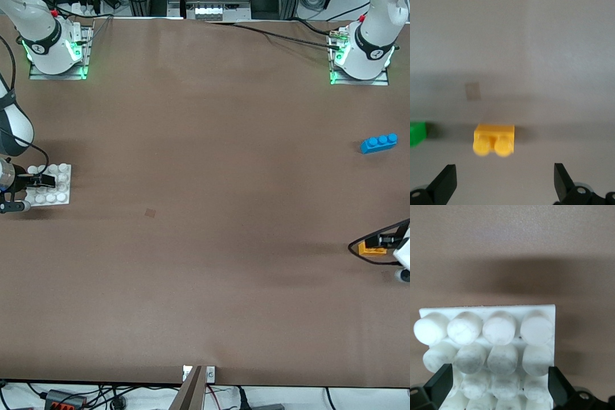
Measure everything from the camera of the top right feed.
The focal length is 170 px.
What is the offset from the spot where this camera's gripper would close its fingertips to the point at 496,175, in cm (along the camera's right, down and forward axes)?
(-2.5, 7.4, 14.8)

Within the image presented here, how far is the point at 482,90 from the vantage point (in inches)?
11.03

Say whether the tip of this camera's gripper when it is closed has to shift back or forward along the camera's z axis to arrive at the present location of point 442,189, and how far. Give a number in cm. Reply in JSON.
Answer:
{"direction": "back", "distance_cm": 4.0}

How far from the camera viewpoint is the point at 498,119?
11.45 inches

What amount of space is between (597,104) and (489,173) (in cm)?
23.4

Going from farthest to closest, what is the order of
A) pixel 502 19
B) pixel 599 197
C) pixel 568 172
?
pixel 568 172, pixel 502 19, pixel 599 197

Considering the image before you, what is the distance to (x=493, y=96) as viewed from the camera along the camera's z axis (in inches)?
11.10

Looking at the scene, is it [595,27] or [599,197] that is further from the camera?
[595,27]

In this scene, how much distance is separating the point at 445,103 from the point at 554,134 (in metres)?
0.20

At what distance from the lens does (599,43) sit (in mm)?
264

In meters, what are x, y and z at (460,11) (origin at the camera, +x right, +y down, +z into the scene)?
(-0.079, -0.140, 0.255)

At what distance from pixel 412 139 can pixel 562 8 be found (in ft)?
1.00

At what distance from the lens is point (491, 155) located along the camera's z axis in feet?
1.00

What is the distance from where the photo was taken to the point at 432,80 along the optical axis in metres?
0.28

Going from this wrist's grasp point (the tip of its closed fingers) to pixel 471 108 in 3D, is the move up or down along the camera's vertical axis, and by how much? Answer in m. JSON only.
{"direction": "up", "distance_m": 0.053}

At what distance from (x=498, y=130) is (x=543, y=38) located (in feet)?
0.54

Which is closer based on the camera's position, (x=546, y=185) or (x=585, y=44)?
(x=585, y=44)

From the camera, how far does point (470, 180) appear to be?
0.31 meters

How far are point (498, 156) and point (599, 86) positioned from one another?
21.8cm

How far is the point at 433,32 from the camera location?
0.857 feet

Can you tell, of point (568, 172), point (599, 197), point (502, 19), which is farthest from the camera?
point (568, 172)

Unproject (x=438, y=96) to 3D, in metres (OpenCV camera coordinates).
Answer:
(-0.125, -0.010, 0.282)

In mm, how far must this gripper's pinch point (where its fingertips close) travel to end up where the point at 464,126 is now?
153

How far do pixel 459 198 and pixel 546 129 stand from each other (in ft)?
0.71

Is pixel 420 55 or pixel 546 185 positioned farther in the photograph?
pixel 546 185

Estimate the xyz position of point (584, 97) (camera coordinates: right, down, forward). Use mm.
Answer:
(125, -8, 282)

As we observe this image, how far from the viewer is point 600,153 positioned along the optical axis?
303mm
